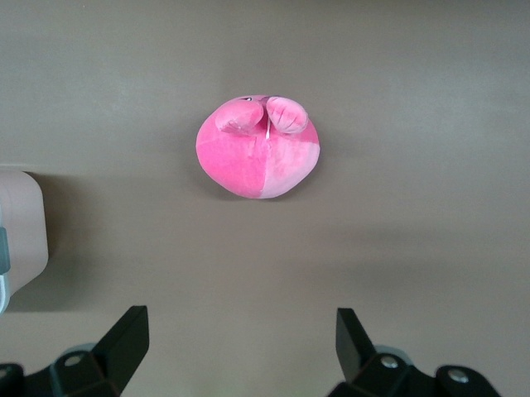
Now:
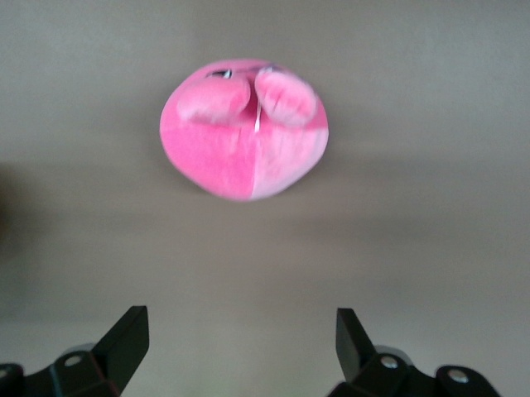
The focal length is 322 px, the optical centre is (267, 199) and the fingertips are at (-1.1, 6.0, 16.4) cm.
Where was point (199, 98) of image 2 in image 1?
[231, 112]
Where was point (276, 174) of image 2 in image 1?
[281, 172]
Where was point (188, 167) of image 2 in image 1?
[217, 169]
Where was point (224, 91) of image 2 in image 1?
[248, 108]
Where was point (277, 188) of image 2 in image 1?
[281, 187]
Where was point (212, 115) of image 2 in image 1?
[239, 124]
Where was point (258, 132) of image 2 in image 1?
[268, 139]
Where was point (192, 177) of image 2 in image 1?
[218, 178]
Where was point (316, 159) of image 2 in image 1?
[311, 166]
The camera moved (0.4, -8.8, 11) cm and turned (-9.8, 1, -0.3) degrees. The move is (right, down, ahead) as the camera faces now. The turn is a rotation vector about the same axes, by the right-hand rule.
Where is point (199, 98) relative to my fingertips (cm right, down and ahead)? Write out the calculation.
In image 1: (231, 112)
Lens distortion: small
With the camera's turn undone = (231, 112) rotated by (9.8, -1, 0.3) degrees = (223, 49)
Shift in y = 49 − 98 = -49 px
Pixels from centre = 49 − 199 = -150 px
Depth = (focal length × move down − pixels from centre × move ahead) ÷ shift = (322 × (-8.8) − (-150) × 11) ÷ (-49) = (-2833.6 − (-1650)) ÷ (-49) = -1183.6 ÷ (-49) = 24.2 cm
Right of the camera = (x − centre x) × depth ÷ focal length = (199 − 267) × 24.2 ÷ 322 = -5.1 cm
Down from the camera = (y − centre y) × depth ÷ focal length = (98 − 199) × 24.2 ÷ 322 = -7.6 cm
From the fingertips = (right, down, depth) − fingertips = (-5.1, -7.6, 24.2) − (-1.1, 6.0, 16.4) = (-4.0, -13.6, 7.8) cm
Is that point where the fingertips would close? no
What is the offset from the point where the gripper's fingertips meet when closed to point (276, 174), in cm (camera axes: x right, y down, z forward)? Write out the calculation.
In image 1: (281, 172)
Lens distortion: small
With the camera's turn undone = (281, 172) rotated by (9.8, -1, 0.3) degrees = (276, 115)
Shift in y = 115 − 174 = -59 px
Pixels from centre = 115 − 199 = -84 px
Depth = (focal length × move down − pixels from centre × move ahead) ÷ shift = (322 × (-8.8) − (-84) × 11) ÷ (-59) = (-2833.6 − (-924)) ÷ (-59) = -1909.6 ÷ (-59) = 32.4 cm
Right of the camera = (x − centre x) × depth ÷ focal length = (276 − 267) × 32.4 ÷ 322 = 0.9 cm
Down from the camera = (y − centre y) × depth ÷ focal length = (174 − 199) × 32.4 ÷ 322 = -2.5 cm
From the fingertips = (right, down, depth) − fingertips = (0.9, -2.5, 32.4) − (-1.1, 6.0, 16.4) = (2.0, -8.5, 16.0) cm
Is that point where the fingertips would close? no
